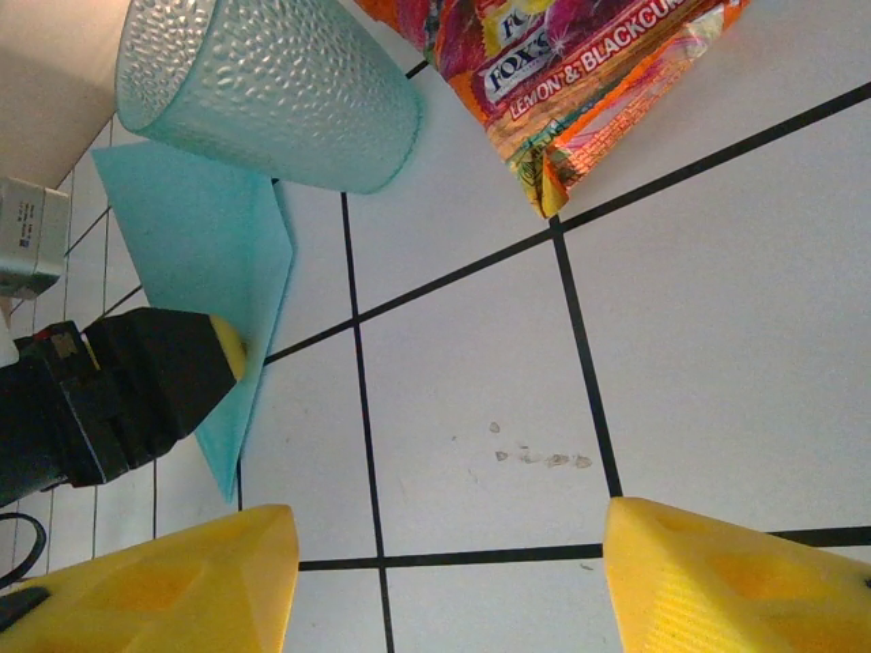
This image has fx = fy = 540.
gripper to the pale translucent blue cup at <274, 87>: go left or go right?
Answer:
left
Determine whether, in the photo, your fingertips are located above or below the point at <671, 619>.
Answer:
above
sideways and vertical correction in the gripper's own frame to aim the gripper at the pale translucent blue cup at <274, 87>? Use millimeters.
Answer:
left 52mm, up 66mm
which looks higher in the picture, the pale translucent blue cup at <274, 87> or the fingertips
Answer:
the pale translucent blue cup at <274, 87>
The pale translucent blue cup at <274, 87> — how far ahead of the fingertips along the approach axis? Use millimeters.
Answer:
roughly 114mm
